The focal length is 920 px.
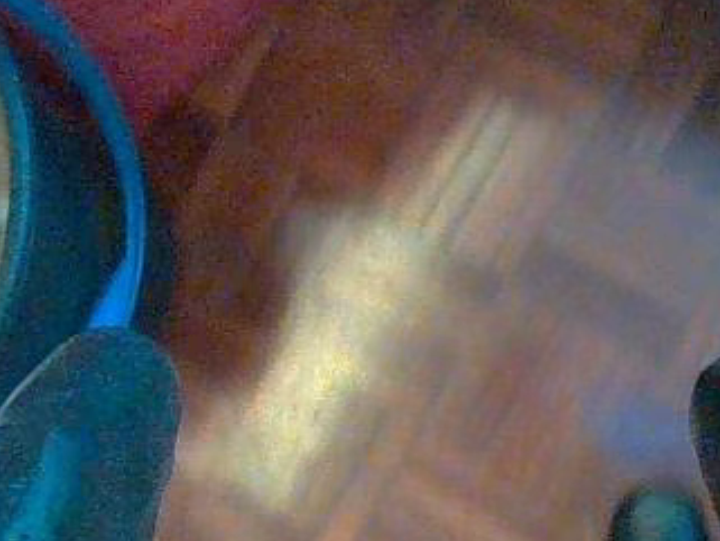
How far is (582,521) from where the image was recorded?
0.622m

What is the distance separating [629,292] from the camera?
0.638m

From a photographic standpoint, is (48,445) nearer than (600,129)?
Yes

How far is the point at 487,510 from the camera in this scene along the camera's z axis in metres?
0.633

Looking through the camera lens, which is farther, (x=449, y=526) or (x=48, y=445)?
(x=449, y=526)

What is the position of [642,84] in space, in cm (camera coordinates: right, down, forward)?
(20.4, -13.3, 65.5)

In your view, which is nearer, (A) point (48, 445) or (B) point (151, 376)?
(A) point (48, 445)

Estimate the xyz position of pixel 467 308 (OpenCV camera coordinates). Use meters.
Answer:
(0.078, 0.028, 0.651)

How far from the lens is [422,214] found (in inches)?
26.17

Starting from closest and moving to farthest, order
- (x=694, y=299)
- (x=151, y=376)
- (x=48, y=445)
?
(x=48, y=445)
(x=151, y=376)
(x=694, y=299)

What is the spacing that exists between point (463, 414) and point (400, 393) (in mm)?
48

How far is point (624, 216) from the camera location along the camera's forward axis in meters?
0.645

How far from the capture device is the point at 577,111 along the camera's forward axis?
25.97 inches

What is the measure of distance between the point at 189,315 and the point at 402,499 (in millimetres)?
209

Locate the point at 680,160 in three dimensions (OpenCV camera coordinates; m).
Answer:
(0.229, -0.078, 0.645)

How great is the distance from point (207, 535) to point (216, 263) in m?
0.202

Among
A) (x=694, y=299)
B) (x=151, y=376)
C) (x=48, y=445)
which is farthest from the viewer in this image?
(x=694, y=299)

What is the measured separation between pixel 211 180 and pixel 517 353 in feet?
0.857

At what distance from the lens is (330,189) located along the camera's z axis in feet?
2.216

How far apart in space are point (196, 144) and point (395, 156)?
15.2cm

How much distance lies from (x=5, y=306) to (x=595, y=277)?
1.308ft

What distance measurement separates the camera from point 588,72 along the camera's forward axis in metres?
0.662

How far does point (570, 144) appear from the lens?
0.657 m
